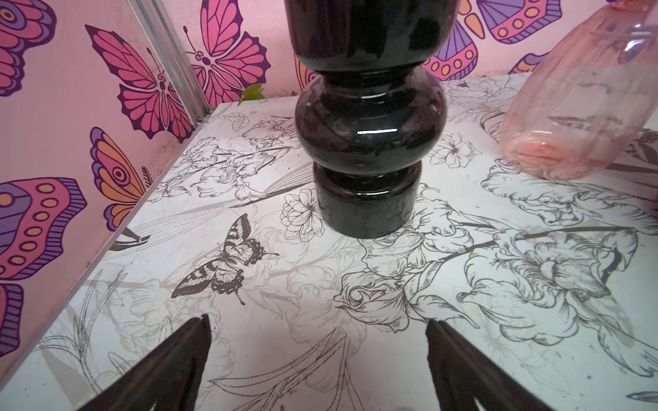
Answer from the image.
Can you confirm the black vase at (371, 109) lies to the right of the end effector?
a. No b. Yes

b

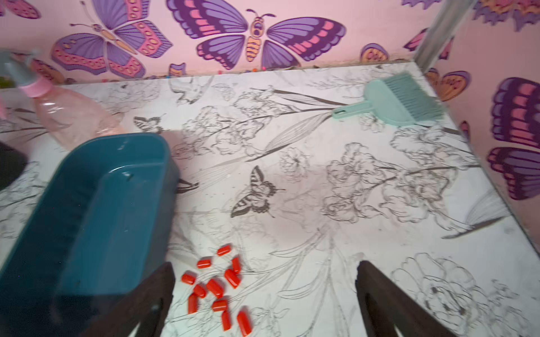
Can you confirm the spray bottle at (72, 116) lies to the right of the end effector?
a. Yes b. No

b

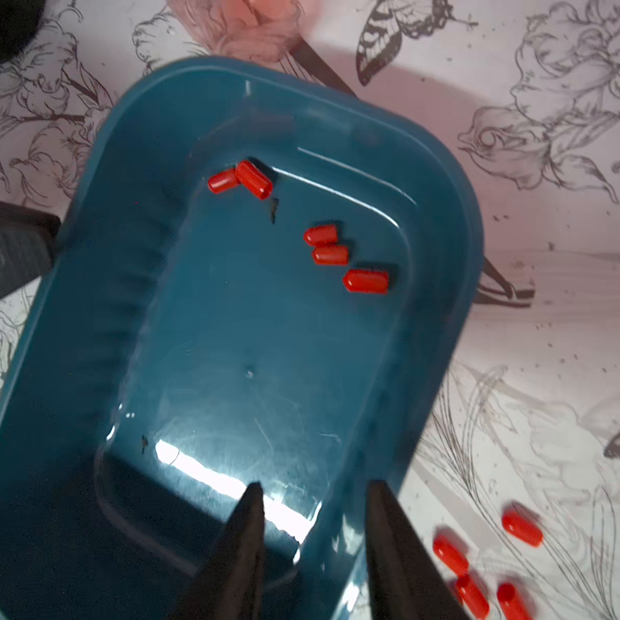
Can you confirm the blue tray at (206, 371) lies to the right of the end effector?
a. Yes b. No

b

